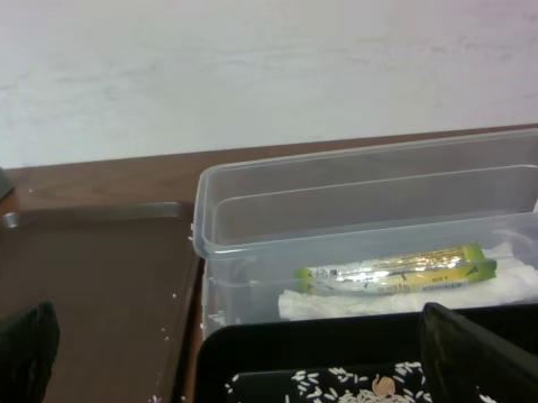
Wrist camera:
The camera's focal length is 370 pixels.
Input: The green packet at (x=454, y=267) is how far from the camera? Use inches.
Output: 10.0
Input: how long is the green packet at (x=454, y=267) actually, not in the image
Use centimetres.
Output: 13.5
